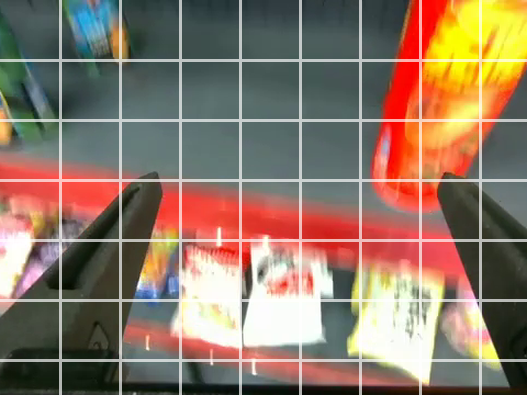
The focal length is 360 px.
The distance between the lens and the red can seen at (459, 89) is 181 mm.
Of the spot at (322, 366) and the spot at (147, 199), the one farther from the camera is the spot at (322, 366).
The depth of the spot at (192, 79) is 394 mm.
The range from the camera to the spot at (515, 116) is 338 mm.
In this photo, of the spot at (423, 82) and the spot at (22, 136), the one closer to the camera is the spot at (423, 82).
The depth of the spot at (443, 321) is 613 mm.
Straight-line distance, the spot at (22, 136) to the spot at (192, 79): 171 mm.
